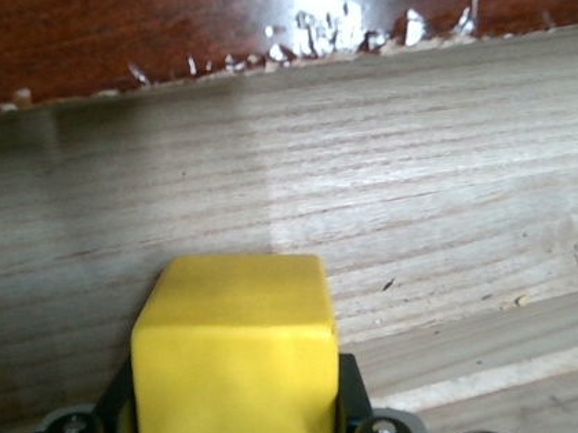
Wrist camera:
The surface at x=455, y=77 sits 19.8 centimetres from the camera.
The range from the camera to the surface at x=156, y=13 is 9.6 centimetres.
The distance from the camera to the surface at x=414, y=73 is 19.5 centimetres.
